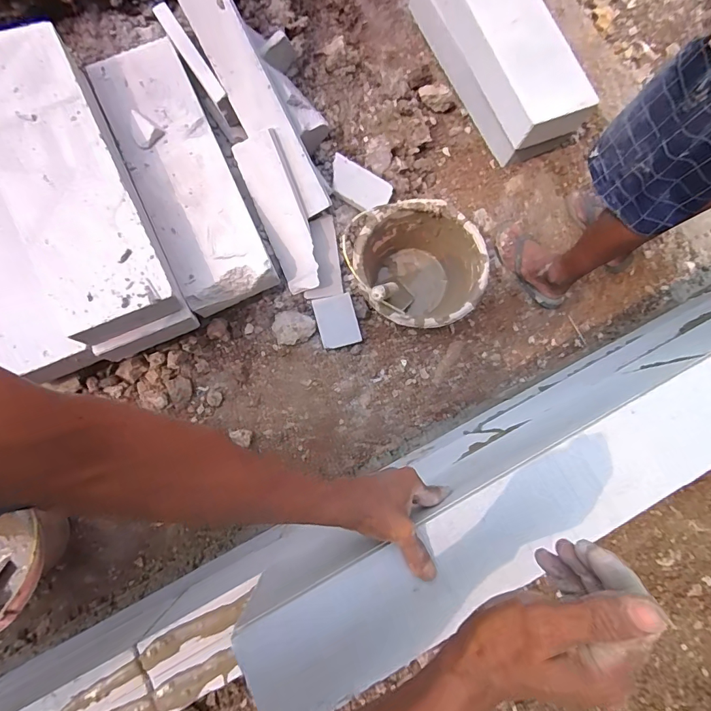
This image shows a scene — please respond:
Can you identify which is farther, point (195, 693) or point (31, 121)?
point (31, 121)

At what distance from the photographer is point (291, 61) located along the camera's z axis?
988 millimetres

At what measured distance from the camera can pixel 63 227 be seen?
748 millimetres

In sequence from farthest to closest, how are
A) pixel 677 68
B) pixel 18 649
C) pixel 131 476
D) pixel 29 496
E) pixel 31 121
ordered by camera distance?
1. pixel 18 649
2. pixel 31 121
3. pixel 677 68
4. pixel 131 476
5. pixel 29 496

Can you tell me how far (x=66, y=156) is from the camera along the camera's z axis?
76.7cm

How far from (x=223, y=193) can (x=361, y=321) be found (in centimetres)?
42.7

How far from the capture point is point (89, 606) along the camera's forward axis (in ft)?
2.987

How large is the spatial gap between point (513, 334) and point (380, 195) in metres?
0.486

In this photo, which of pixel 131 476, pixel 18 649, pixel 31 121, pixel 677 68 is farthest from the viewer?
pixel 18 649

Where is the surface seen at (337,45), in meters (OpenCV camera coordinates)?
(-0.047, -0.811, 1.082)

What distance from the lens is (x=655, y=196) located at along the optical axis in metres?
0.696

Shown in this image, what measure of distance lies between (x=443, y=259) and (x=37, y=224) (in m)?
0.872

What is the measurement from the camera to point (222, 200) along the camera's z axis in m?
0.878

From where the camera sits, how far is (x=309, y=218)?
0.963 metres

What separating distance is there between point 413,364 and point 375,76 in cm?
77.0

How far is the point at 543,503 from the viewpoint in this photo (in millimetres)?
416

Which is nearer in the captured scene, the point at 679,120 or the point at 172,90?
the point at 679,120

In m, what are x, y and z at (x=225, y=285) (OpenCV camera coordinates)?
(-0.274, -0.148, 0.873)

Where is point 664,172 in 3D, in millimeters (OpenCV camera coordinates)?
(490, -290, 656)

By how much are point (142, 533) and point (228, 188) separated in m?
0.786

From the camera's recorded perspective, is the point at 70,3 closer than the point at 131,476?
No

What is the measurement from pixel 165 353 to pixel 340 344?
41.0 cm

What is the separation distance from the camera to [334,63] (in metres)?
1.071
